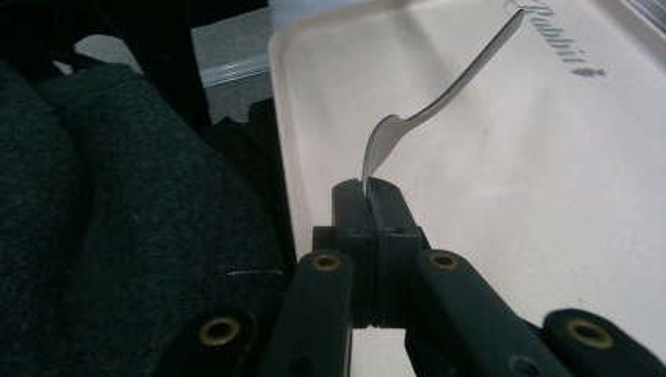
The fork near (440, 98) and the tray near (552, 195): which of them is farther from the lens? fork
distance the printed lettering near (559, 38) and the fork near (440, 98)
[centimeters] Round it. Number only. 11
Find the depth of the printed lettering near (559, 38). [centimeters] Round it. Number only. 26
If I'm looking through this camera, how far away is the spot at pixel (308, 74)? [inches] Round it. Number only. 11
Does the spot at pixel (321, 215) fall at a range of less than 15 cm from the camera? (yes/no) no
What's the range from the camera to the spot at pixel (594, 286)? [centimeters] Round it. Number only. 17
